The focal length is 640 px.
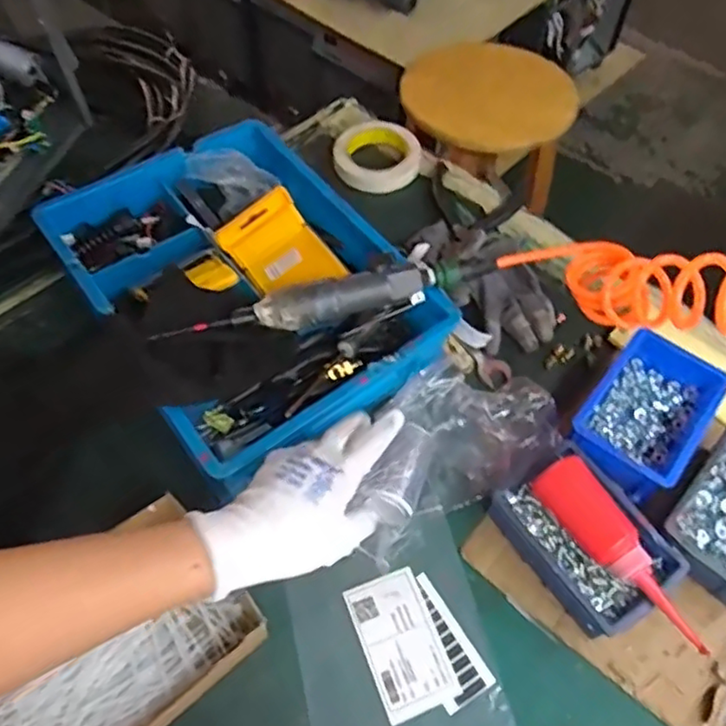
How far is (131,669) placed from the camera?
48.7 cm

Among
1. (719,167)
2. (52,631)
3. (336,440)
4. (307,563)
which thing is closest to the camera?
(52,631)

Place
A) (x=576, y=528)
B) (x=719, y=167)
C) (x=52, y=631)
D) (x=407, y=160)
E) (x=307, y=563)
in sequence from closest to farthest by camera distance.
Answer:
(x=52, y=631)
(x=307, y=563)
(x=576, y=528)
(x=407, y=160)
(x=719, y=167)

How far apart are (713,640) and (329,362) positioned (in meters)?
0.402

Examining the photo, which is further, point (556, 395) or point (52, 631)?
point (556, 395)

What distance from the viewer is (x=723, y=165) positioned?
2039 mm

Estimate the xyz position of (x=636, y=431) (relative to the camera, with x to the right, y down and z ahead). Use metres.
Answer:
(0.266, 0.067, 0.616)

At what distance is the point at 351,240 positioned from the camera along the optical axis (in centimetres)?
69.0

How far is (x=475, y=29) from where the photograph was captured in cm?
145.8

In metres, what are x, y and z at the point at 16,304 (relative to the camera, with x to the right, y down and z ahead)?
(-0.381, -0.064, 0.707)

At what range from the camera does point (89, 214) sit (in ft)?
2.283

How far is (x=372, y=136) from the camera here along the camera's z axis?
862 millimetres

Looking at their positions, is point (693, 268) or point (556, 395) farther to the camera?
point (556, 395)

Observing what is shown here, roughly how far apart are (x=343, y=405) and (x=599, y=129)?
2144mm

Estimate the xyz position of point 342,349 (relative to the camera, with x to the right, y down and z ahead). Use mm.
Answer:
(-19, -13, 601)

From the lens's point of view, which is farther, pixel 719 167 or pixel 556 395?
pixel 719 167

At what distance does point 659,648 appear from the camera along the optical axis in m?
0.518

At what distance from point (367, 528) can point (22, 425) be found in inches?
12.81

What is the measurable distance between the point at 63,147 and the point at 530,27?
1.368 meters

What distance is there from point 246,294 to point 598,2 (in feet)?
6.262

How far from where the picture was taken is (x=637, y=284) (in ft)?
1.863

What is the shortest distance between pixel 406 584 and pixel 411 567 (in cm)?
1.6

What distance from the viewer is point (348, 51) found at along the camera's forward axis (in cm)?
157.7
